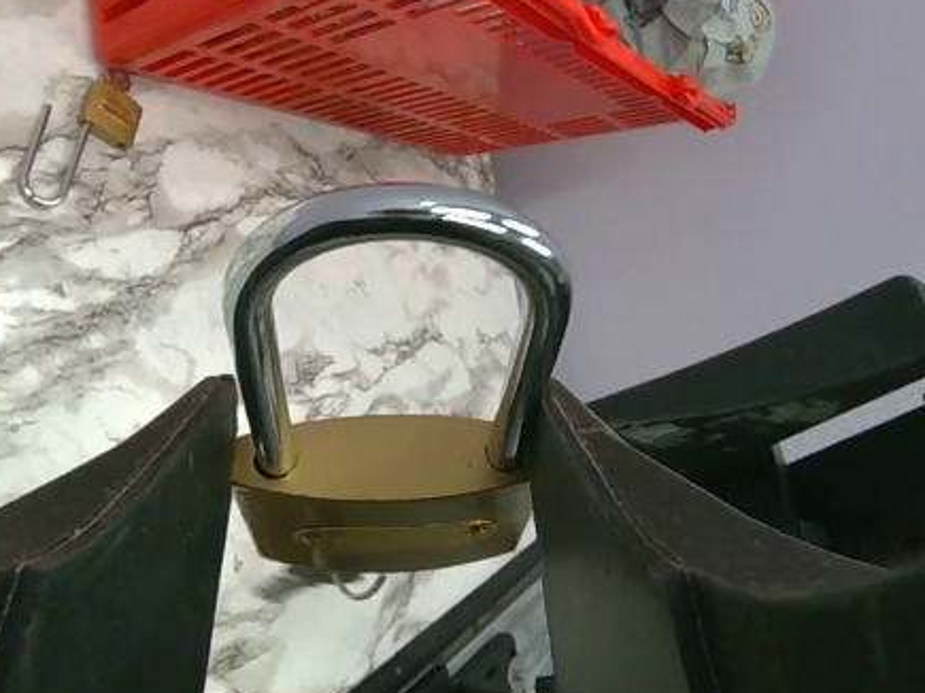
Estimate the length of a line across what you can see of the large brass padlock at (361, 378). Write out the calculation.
Real size ~ 4.9 cm
Edge pixels: (239, 378), (549, 378)
Apparent size = 549 - 239 = 310 px
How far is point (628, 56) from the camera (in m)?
0.457
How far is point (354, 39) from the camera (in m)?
0.423
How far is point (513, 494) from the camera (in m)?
0.152
